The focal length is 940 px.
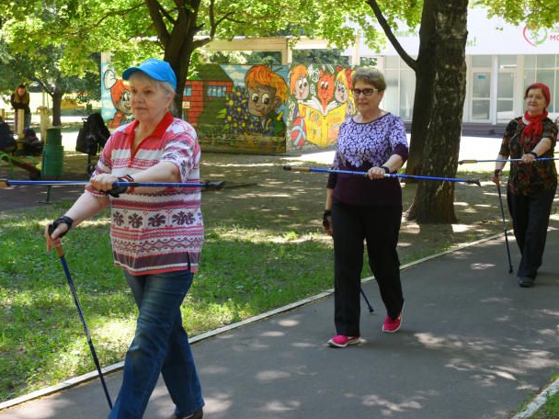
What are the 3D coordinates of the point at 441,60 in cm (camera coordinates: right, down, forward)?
(223, -205, 1286)

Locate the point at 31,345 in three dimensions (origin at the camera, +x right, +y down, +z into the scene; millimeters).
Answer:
(-1723, 950, 6538)

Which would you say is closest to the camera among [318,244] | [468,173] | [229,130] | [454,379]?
[454,379]

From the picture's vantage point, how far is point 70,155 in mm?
26008

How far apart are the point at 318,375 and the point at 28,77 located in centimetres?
3479

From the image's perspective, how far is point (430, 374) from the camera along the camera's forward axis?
5974mm

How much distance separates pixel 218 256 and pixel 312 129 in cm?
1971

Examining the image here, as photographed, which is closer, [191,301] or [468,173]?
[191,301]

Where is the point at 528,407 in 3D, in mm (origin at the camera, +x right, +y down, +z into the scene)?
(1410, 1124, 5274)

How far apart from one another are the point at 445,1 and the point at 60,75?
29.9 meters

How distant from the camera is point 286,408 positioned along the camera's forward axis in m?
5.32

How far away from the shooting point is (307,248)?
429 inches

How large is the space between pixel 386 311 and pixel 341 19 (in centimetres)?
1880

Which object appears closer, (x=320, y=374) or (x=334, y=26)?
(x=320, y=374)

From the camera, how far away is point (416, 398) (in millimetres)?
5504

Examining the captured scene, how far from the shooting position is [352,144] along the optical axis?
21.4ft

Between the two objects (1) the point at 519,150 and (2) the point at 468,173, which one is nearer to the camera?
(1) the point at 519,150

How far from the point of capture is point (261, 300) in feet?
26.2

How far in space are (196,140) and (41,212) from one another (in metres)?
9.71

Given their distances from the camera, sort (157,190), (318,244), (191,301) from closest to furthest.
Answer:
(157,190) < (191,301) < (318,244)

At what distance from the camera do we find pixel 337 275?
6570mm

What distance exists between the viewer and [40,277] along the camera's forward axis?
349 inches

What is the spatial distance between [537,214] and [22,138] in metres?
17.1
